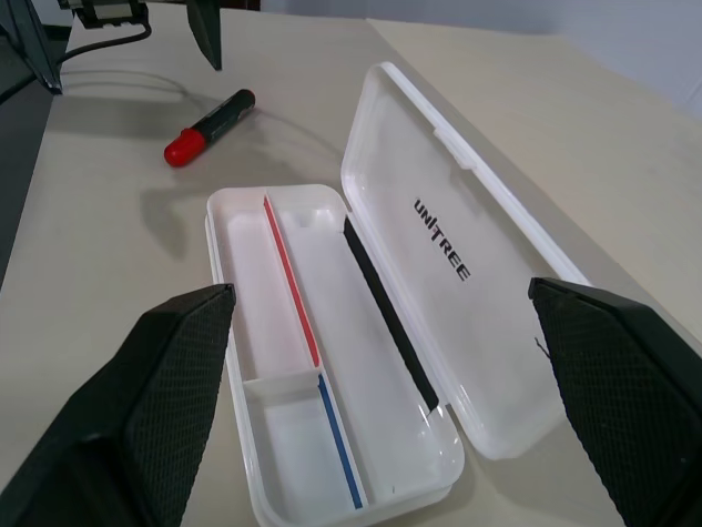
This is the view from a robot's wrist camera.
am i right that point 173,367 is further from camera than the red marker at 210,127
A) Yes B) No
B
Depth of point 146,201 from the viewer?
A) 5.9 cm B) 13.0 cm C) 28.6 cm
C
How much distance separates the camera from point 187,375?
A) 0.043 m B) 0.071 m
B
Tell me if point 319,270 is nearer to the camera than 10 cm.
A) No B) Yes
A
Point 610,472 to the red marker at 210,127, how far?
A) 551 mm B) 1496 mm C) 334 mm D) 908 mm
C
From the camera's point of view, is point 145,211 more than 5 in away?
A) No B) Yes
B
